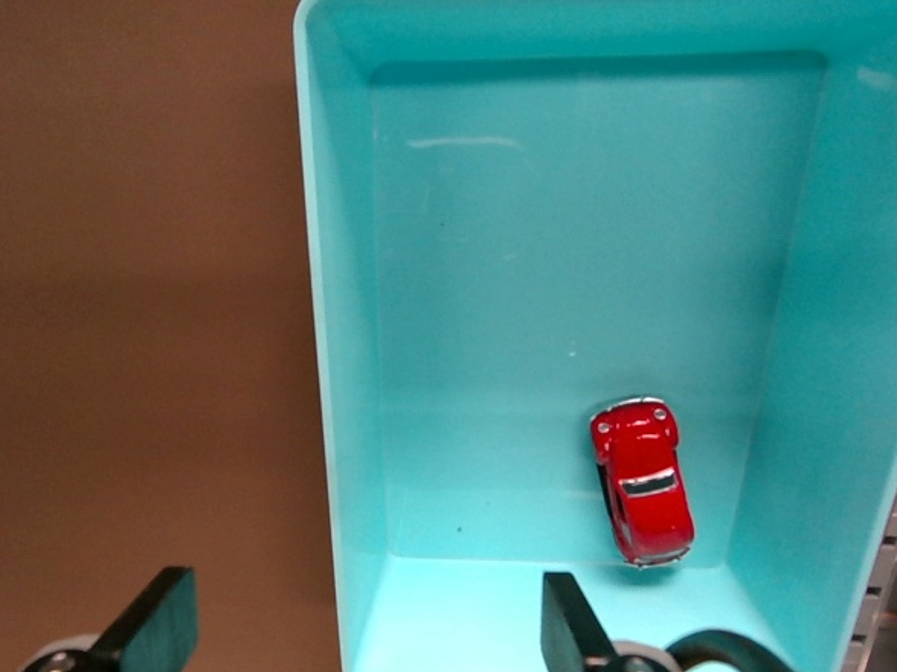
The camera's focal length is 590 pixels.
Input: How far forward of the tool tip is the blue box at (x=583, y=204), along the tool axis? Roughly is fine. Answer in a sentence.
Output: In the gripper's forward direction, the gap from the tips to the blue box at (x=583, y=204) measures 16 centimetres.
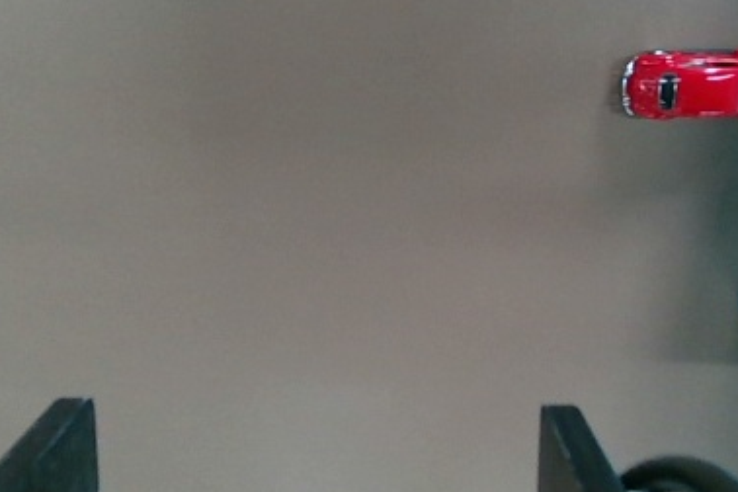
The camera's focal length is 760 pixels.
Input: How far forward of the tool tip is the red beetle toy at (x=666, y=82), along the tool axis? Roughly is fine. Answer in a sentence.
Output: In the gripper's forward direction, the gap from the tips to the red beetle toy at (x=666, y=82) measures 35 centimetres.
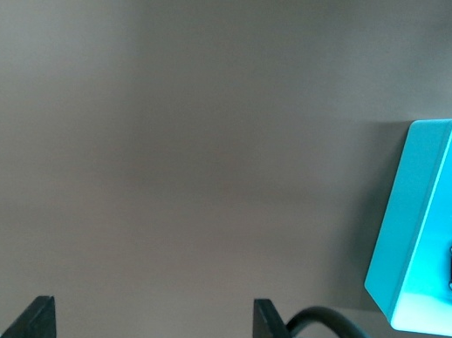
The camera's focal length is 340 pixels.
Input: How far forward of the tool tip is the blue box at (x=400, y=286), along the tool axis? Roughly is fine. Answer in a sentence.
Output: In the gripper's forward direction, the gap from the tips to the blue box at (x=400, y=286) measures 29 centimetres.
